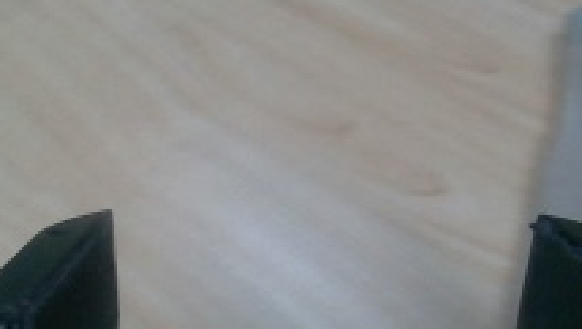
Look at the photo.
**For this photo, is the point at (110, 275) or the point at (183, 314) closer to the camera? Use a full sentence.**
Weighing the point at (110, 275) against the point at (183, 314) for camera distance, the nearer is the point at (110, 275).

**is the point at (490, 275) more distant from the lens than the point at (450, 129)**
Nope

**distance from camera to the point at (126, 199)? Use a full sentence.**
The distance from the camera to the point at (126, 199) comes out to 21.0 cm.

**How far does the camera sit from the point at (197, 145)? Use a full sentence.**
From the viewpoint of this photo, the point at (197, 145) is 22.6 cm away.

